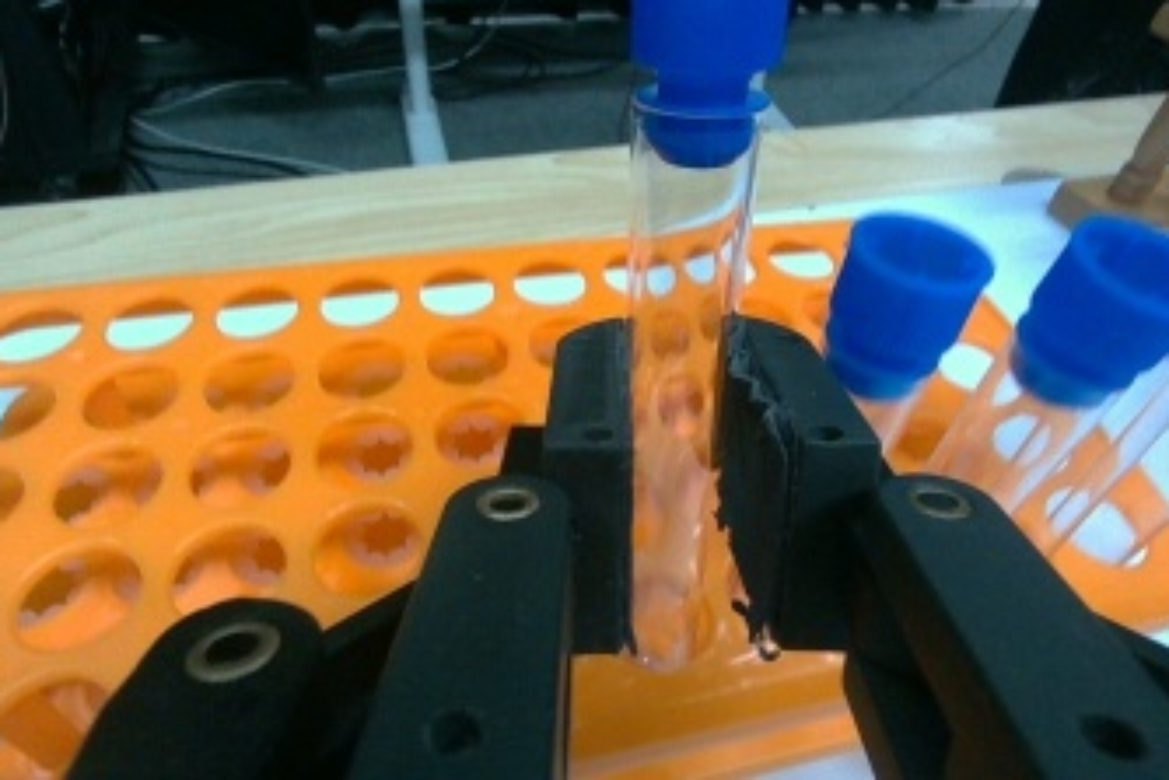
**Starting from the centre of the picture, which direction leads away from the blue cap at pixel 918,267, left or right?**
left

**If x increases rightward in the image, is the image x of the blue cap at pixel 918,267 minus the image x of the test tube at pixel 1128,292 positive or negative?**
negative

